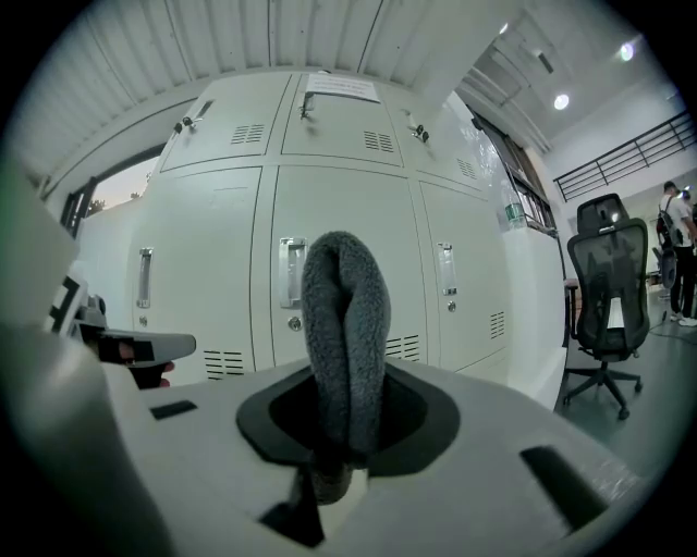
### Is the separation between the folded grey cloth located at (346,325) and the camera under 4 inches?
Yes.

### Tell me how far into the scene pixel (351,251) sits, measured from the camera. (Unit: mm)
It's roughly 81 millimetres from the lens.

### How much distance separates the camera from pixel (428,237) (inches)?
Estimated at 12.0 inches.

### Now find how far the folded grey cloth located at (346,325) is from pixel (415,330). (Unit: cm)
They're about 24.3 centimetres apart.

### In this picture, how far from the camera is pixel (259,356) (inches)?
Roughly 8.4 inches.

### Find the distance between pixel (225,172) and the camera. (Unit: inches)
It's roughly 9.2 inches from the lens.

